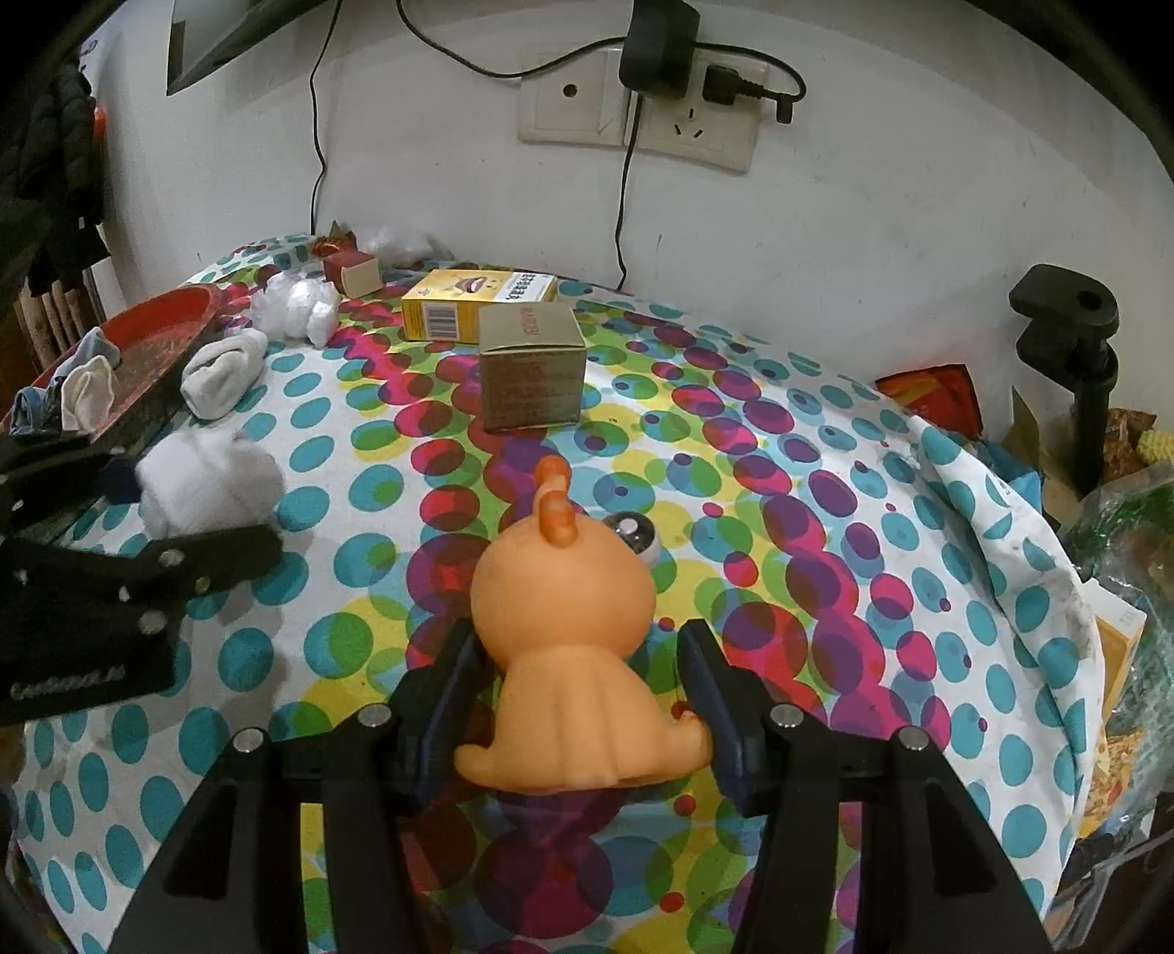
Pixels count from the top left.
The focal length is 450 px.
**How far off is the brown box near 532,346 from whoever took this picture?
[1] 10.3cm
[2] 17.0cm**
2

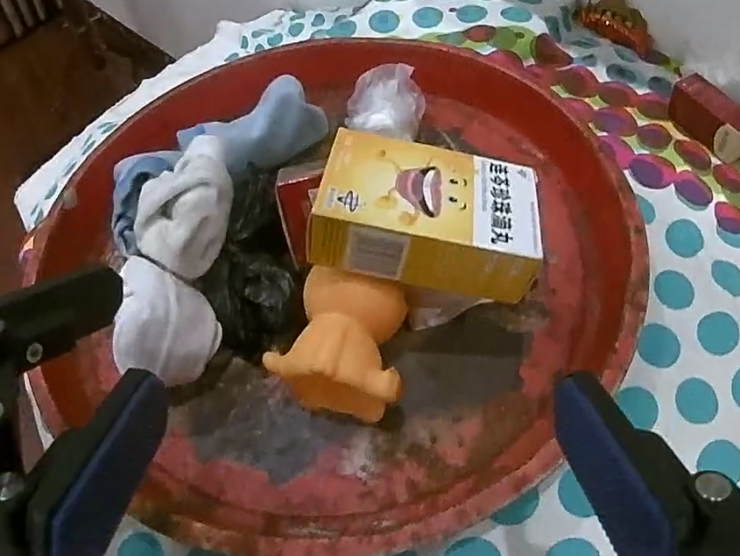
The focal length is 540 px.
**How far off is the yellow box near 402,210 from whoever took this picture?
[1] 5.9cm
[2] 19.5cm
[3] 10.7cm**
2

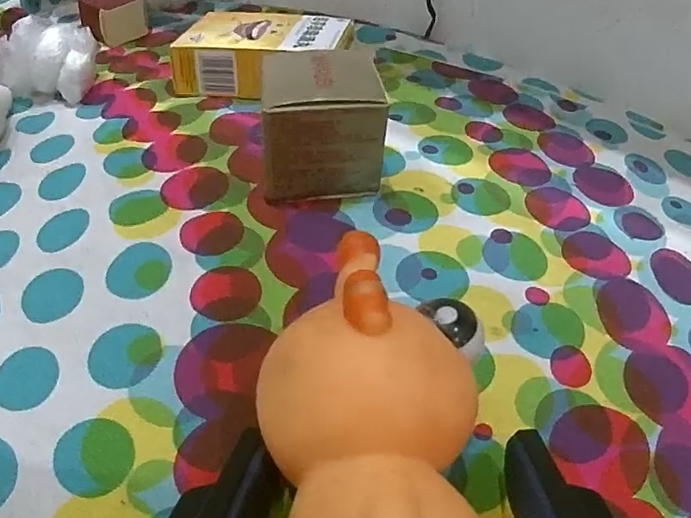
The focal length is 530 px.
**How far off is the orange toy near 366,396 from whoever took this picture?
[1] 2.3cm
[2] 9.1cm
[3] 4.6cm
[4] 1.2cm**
2

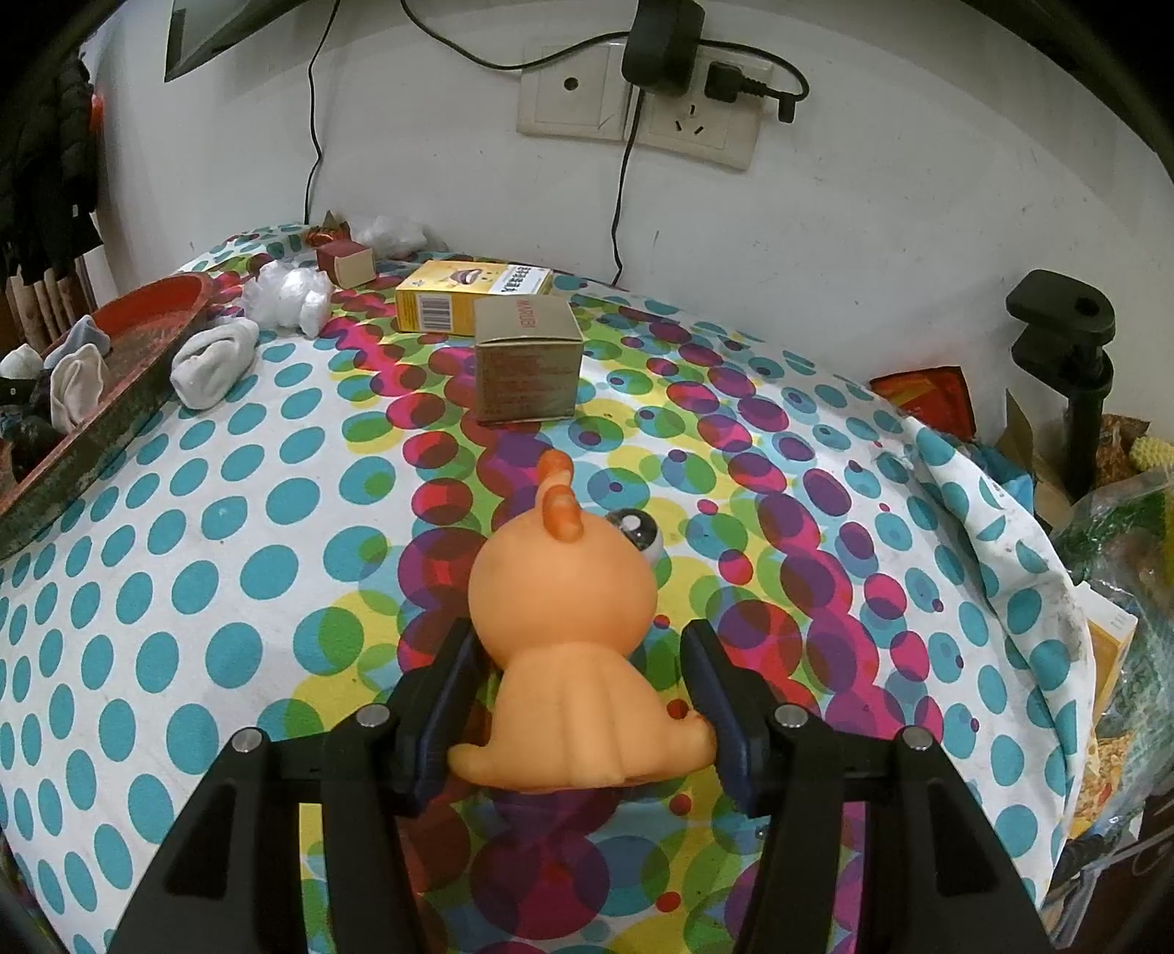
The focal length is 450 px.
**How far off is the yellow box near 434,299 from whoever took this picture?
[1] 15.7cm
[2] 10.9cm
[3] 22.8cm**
3

